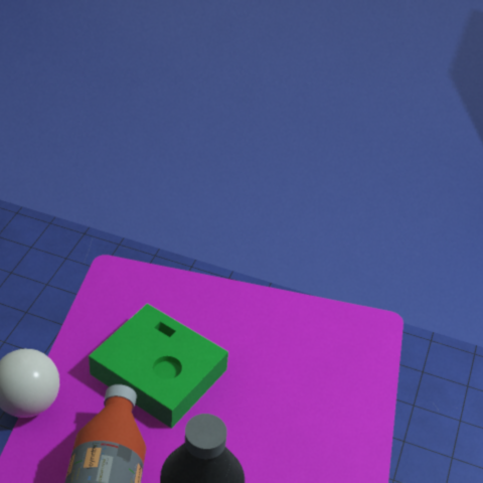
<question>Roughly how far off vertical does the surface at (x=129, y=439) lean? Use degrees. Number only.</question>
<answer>54</answer>
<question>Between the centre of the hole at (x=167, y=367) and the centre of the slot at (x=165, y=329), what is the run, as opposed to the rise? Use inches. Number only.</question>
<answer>2</answer>
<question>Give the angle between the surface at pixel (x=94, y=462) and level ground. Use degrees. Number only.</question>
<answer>12</answer>
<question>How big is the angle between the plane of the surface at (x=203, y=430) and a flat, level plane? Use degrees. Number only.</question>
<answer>0</answer>
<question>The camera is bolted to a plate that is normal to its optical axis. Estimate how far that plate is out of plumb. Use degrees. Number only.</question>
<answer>43</answer>
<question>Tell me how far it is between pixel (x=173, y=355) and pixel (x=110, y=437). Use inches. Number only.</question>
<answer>6</answer>
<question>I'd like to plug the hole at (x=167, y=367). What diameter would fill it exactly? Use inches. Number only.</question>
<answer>1</answer>
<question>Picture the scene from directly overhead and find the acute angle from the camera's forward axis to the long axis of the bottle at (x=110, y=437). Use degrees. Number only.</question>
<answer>0</answer>
